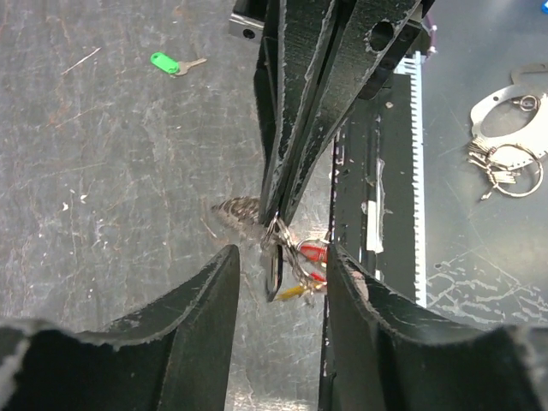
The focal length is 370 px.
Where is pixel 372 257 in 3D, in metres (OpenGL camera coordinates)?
(0.130, -0.068, -0.484)

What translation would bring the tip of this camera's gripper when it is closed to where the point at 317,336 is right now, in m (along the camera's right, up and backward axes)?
(0.051, -0.142, -0.303)

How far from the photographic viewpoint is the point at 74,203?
0.49 m

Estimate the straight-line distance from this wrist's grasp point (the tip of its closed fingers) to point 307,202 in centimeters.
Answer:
36.0

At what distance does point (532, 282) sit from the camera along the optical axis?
0.48m

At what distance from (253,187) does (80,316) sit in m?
0.27

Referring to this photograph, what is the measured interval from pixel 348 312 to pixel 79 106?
0.56m

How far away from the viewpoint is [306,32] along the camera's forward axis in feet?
0.39

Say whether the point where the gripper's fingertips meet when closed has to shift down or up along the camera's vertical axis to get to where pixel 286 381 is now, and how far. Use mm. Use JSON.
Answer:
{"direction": "down", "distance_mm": 189}

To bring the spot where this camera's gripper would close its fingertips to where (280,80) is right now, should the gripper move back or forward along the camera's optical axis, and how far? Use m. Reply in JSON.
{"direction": "back", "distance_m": 0.021}

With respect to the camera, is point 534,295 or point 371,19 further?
point 534,295

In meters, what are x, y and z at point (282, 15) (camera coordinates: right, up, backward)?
(0.003, 0.061, -0.119)

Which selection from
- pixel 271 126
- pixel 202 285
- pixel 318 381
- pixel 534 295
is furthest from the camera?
pixel 534 295

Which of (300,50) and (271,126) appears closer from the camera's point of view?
(300,50)

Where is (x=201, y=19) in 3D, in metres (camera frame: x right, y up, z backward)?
(-0.116, 0.299, -0.596)

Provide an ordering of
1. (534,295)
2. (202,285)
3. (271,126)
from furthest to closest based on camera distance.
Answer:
(534,295)
(271,126)
(202,285)

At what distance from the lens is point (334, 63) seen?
12.3cm

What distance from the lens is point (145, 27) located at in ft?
1.92

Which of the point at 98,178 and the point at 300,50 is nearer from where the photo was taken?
the point at 300,50

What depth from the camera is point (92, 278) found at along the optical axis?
46.4cm

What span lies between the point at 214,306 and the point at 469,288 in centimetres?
47.2

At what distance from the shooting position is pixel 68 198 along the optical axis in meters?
0.49

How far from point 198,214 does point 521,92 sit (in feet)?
1.75

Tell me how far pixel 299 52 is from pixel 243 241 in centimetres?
37.9

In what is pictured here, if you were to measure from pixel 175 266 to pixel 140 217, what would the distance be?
3.18 inches

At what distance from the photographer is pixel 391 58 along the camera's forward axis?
159 millimetres

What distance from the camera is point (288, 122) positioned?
0.431ft
